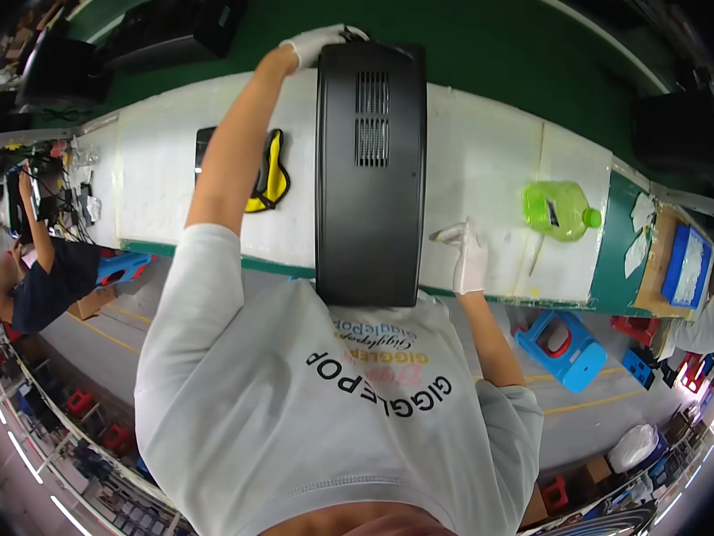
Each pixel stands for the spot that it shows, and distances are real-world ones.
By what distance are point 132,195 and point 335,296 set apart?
2.130ft

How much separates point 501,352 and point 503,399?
7.3 centimetres

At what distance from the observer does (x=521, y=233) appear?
507 mm

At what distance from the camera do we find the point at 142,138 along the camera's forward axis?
19.37 inches

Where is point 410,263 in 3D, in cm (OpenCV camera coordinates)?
(6.7, -0.6, 34.0)

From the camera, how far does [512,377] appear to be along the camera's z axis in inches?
12.70

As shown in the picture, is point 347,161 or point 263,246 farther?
point 263,246

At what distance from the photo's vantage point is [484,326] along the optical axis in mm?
346

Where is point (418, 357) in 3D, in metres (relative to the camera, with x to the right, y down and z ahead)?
(0.062, 0.089, 0.261)

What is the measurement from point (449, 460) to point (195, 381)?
0.673 feet

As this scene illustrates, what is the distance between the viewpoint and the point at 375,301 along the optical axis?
354mm

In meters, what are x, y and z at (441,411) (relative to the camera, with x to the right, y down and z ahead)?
(0.077, 0.129, 0.215)

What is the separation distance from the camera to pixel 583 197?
344mm

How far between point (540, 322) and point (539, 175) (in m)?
1.03

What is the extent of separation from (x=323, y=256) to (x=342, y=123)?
168 millimetres

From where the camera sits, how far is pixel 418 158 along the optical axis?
0.985 ft

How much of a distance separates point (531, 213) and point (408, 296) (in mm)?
326

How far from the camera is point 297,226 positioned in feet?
1.74

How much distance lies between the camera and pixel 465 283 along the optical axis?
1.139ft
